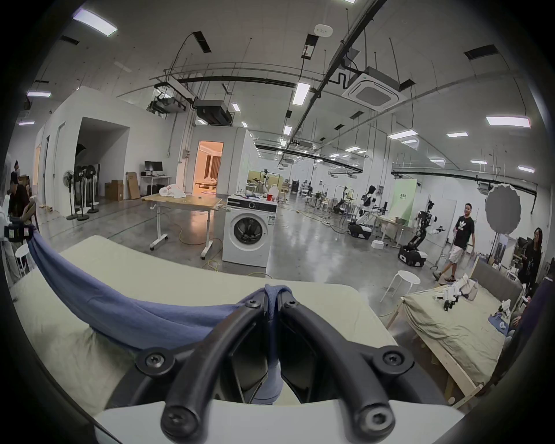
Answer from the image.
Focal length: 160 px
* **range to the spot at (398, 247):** 416 cm
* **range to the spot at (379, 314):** 141 cm
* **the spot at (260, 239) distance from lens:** 200 cm
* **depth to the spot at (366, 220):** 468 cm
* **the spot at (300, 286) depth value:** 89 cm
